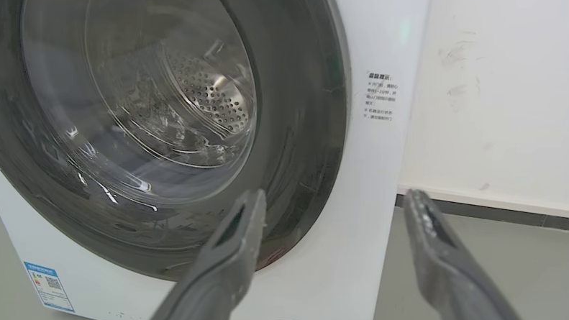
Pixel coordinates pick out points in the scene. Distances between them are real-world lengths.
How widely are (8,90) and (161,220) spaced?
0.244m

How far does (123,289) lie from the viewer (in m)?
0.624

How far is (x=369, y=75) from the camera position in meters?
0.348

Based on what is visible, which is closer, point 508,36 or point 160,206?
point 160,206

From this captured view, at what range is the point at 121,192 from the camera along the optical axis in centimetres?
50.8

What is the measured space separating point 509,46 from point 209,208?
80.3 cm

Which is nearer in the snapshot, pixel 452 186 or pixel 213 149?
pixel 213 149

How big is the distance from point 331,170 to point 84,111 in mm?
367

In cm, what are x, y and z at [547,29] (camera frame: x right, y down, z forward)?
(61.1, -30.8, 76.6)

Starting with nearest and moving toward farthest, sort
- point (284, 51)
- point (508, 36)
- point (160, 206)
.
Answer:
point (284, 51) < point (160, 206) < point (508, 36)

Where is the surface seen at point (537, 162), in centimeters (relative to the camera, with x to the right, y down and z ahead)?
(69.4, 0.3, 89.4)

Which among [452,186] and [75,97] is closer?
[75,97]

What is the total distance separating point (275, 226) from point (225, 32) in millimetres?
220

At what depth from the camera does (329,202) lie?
1.382ft

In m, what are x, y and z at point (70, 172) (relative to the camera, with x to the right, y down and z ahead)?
(-0.285, 0.017, 0.509)

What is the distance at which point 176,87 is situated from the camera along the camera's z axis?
1.605ft

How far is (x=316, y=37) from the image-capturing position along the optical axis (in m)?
0.299

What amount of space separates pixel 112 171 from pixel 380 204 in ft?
1.206

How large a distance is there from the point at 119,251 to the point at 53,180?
12.7 cm

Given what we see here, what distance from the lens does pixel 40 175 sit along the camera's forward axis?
0.510 metres

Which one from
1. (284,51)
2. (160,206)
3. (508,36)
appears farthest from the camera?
(508,36)

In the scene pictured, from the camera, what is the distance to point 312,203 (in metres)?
0.367

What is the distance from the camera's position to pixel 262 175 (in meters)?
0.399
